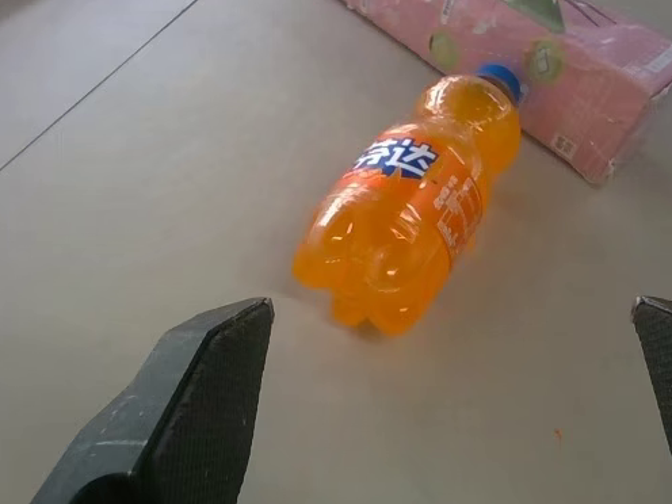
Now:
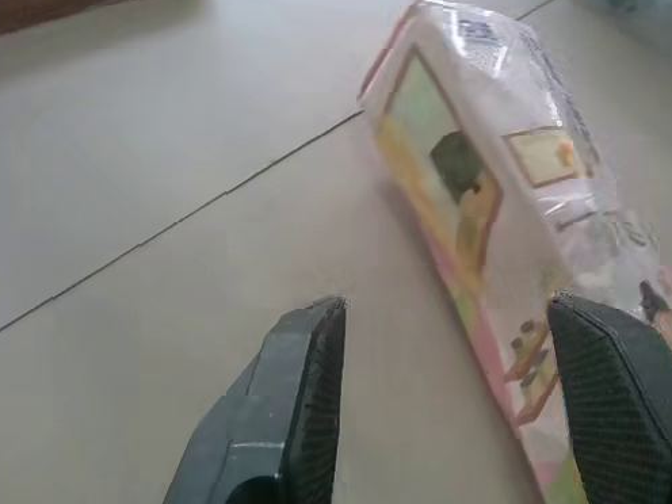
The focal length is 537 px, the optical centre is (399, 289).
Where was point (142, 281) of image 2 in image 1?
[106, 78]
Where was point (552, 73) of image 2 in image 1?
out of view
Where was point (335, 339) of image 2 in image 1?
on the gripper
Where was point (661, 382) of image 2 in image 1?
on the gripper
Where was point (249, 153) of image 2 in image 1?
[142, 11]
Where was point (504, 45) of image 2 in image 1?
out of view
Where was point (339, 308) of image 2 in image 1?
on the gripper
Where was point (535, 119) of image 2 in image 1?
out of view
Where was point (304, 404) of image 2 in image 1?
on the gripper
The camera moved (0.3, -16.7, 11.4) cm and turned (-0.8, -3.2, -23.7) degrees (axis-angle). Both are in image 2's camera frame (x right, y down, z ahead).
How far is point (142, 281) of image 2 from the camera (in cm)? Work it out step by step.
In image 1: (106, 78)
Lens distortion: small
Corrected for the turn = (106, 78) rotated by (0.8, 3.2, 23.7) degrees = (249, -18)
Disparity in y = -18 - 281 = -299 px
Pixels from centre = -18 - 289 = -307 px
Depth = (focal length * move down - pixels from centre * move ahead) / disparity = (537 * (-16.7) - (-307) * 11.4) / (-299) = (-8967.9 - (-3499.8)) / (-299) = -5468.1 / (-299) = 18.3 cm
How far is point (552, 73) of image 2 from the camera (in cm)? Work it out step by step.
In image 1: out of view, so can't triangulate
Depth ≈ 19.3 cm
